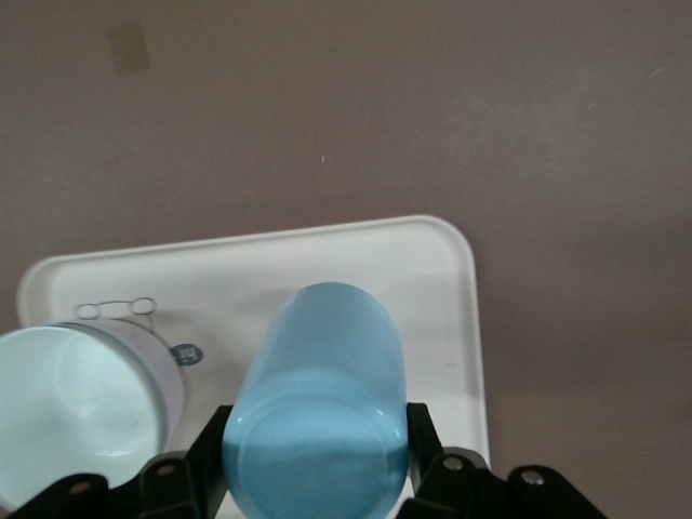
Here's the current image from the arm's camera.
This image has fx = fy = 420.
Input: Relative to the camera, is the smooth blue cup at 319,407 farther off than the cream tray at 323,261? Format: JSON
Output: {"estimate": false}
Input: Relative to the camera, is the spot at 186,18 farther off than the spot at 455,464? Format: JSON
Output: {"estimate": true}
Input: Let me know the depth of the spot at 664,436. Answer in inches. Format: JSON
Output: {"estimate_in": 11.1}
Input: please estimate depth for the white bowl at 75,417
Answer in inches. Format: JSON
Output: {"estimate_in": 11.2}
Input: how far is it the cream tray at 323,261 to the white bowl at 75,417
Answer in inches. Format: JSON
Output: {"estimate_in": 8.0}
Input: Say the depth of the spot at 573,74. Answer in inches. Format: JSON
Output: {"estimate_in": 10.1}
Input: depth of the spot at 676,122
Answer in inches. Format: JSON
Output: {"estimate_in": 10.1}
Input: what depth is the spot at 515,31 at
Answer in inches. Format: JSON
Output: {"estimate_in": 10.0}
